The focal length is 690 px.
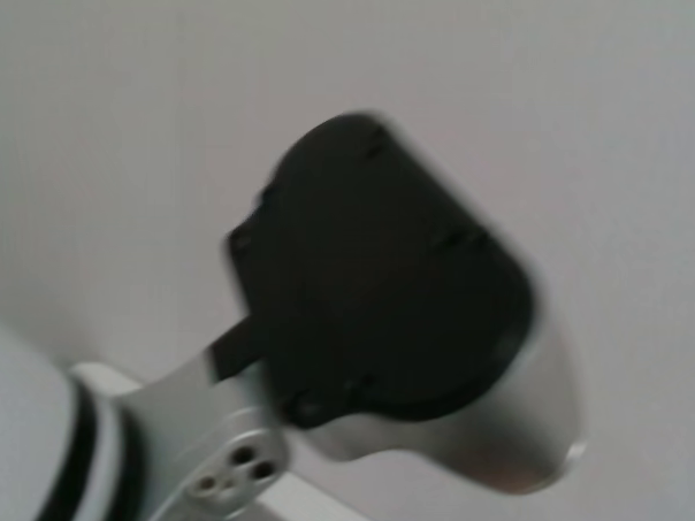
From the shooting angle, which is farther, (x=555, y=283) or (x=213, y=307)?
(x=213, y=307)

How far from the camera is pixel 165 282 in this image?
25.96 inches

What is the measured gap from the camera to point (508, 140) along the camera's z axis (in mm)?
430

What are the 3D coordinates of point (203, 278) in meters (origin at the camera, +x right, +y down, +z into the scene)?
(-0.130, 0.017, 0.628)

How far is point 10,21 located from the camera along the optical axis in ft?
2.325

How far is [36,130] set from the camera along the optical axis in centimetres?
72.4

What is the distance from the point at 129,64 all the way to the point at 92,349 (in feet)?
1.020

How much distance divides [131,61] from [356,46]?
239 millimetres

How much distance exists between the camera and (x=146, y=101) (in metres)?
0.617

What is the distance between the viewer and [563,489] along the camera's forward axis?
0.454 meters

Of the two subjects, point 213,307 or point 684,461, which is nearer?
point 684,461

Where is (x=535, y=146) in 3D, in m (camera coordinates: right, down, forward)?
(0.113, -0.069, 0.421)

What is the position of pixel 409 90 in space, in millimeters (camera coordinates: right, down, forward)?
(41, -113, 464)

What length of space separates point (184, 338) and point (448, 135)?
1.114 feet

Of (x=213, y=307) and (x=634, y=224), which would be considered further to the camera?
(x=213, y=307)

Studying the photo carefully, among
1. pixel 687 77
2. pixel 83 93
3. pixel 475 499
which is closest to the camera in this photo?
pixel 687 77

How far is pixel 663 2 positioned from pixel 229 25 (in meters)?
0.315

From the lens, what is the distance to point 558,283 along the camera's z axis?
42.7cm

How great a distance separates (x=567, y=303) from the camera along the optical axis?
426 mm

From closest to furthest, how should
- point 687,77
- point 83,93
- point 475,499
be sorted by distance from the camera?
1. point 687,77
2. point 475,499
3. point 83,93

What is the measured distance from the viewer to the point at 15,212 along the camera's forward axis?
0.783m

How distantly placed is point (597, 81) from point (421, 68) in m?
0.113

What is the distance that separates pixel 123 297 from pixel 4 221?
0.209 metres
